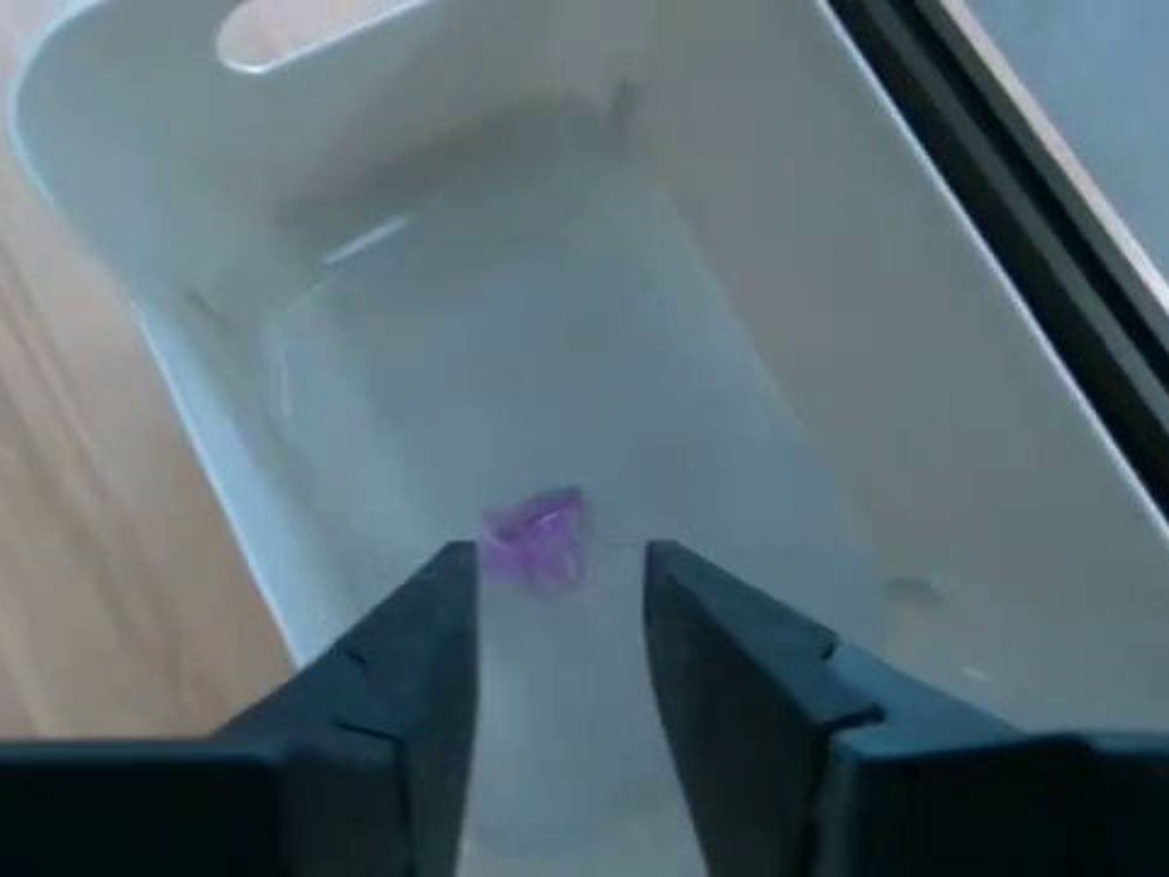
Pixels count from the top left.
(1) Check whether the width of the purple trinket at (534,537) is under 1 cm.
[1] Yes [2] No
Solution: 2
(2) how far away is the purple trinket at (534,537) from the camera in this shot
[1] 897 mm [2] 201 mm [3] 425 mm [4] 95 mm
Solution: 2
